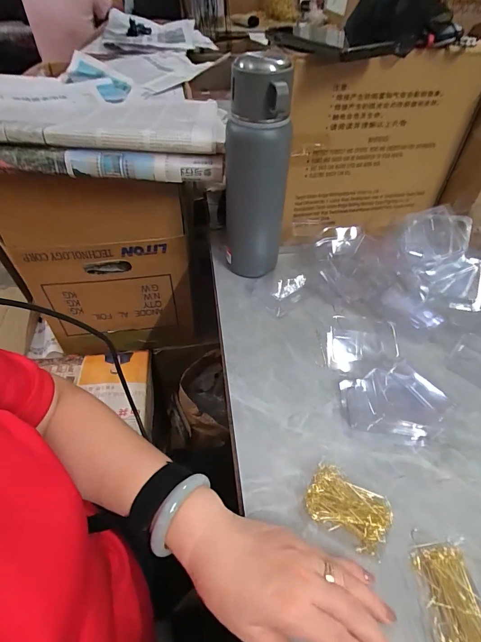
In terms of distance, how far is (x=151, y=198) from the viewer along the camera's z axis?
588 millimetres

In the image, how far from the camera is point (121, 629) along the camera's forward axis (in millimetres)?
309

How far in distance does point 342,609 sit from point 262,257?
422 mm

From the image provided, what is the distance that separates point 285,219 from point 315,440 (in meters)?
0.370

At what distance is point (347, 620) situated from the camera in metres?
0.241

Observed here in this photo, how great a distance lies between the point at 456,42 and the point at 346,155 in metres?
0.172

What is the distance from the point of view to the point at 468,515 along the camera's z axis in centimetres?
32.0

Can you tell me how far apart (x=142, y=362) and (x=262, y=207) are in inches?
17.85

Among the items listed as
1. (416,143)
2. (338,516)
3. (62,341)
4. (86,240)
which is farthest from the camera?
(62,341)

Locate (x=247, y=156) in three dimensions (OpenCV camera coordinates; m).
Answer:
(0.009, -0.212, 0.448)

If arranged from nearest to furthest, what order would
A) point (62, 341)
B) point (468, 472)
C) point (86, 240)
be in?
point (468, 472) < point (86, 240) < point (62, 341)

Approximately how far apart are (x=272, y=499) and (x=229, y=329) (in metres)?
0.222

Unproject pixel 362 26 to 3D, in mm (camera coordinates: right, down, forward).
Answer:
(167, -403, 476)

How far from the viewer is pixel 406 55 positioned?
43.2cm

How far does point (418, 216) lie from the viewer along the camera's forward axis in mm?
494

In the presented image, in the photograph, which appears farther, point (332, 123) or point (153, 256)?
point (153, 256)

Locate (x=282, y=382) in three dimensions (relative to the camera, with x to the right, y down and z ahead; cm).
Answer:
(5.1, 7.4, 41.8)

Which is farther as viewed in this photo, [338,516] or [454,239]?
[454,239]

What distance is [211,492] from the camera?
0.983 ft

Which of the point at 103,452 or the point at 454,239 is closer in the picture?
the point at 103,452

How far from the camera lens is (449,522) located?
12.44 inches

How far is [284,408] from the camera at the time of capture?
394 millimetres
